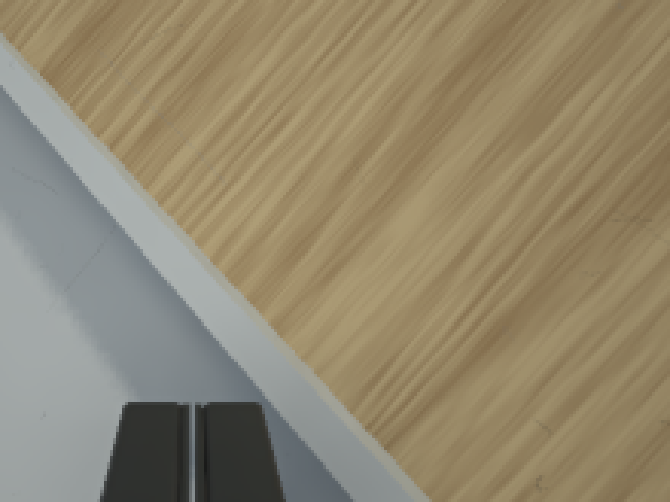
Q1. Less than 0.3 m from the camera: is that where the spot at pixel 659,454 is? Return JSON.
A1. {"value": true}

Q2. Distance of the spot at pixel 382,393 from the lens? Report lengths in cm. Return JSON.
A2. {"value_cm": 13.5}

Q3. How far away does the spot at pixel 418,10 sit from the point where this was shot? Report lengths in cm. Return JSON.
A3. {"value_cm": 16.1}

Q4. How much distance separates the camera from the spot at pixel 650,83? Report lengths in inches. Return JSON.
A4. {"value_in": 5.8}

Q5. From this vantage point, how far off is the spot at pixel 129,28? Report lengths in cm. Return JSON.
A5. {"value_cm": 17.4}

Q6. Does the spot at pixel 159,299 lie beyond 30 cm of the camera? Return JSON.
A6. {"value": false}

